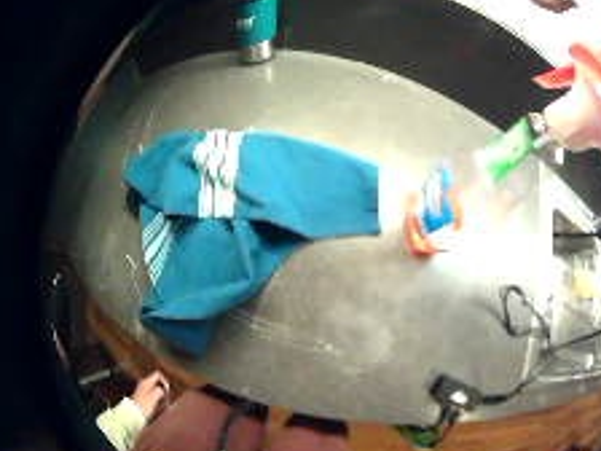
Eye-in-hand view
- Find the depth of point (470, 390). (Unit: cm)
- 17.7 cm
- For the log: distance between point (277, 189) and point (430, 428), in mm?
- 427 mm
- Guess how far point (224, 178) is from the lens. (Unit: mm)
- 279 mm
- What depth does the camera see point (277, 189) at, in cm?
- 29.4 cm
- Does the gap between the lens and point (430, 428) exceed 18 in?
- No
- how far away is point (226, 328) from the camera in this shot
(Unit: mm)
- 274 mm
